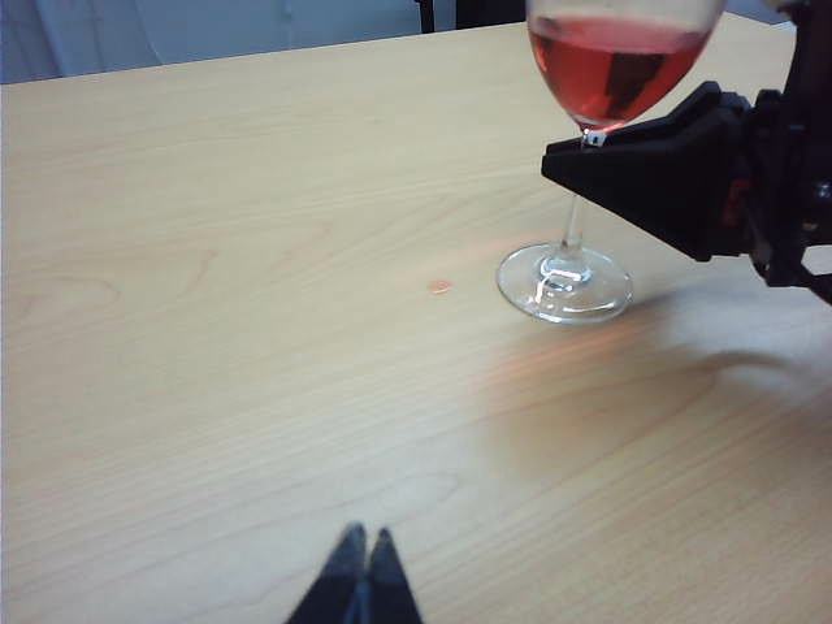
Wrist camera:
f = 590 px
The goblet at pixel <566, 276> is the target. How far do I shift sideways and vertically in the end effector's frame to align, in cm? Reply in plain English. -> The sideways and vertical offset from the gripper's axis to the goblet at pixel <566, 276> is 8.6 centimeters right and 6.5 centimeters down.
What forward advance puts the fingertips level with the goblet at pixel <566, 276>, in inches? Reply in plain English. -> Projected onto the approach axis, the distance from the fingertips to the goblet at pixel <566, 276> comes to 9.5 inches.
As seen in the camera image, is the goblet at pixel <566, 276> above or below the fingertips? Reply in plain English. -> The goblet at pixel <566, 276> appears above the fingertips in the camera image.
